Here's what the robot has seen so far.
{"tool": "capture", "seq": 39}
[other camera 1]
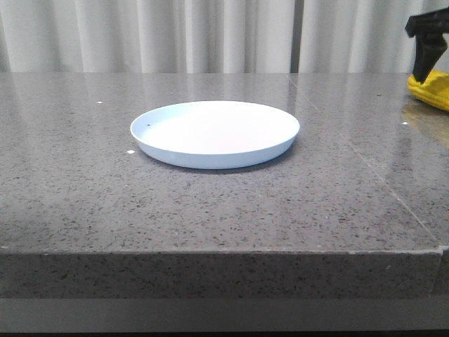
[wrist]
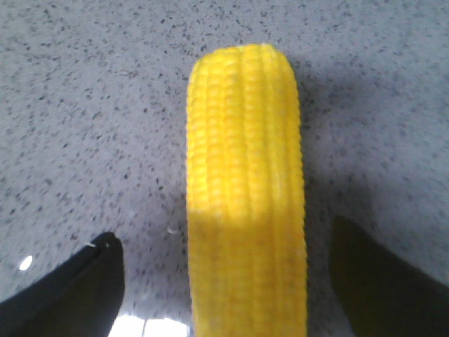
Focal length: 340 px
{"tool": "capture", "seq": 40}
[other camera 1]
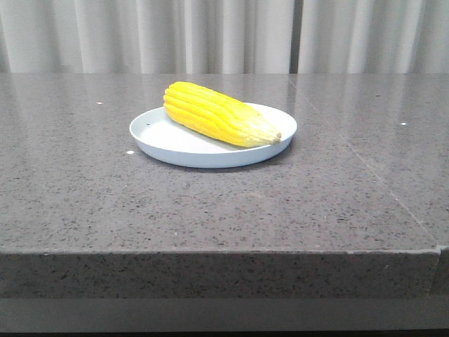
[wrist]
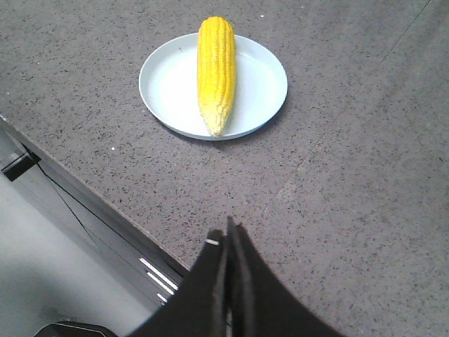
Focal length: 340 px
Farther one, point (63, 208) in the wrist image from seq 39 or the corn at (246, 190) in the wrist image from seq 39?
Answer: point (63, 208) in the wrist image from seq 39
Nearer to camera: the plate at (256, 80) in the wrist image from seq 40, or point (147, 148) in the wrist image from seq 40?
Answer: point (147, 148) in the wrist image from seq 40
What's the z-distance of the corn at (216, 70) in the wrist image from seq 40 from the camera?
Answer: 39.6 cm
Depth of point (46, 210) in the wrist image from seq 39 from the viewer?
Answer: 17.1 cm
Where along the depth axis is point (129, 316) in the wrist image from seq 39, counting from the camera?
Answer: 16.3 cm
